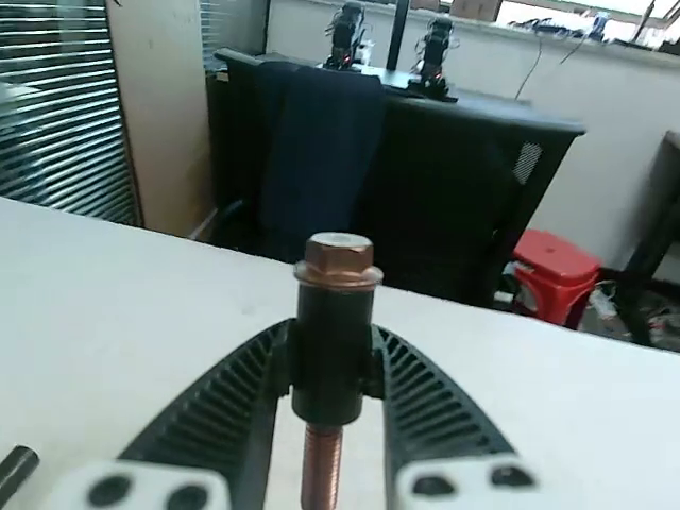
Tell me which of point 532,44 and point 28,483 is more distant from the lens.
Point 532,44.

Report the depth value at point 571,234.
91.2 inches.

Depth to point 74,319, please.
16.3 inches.

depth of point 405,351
4.7 inches.

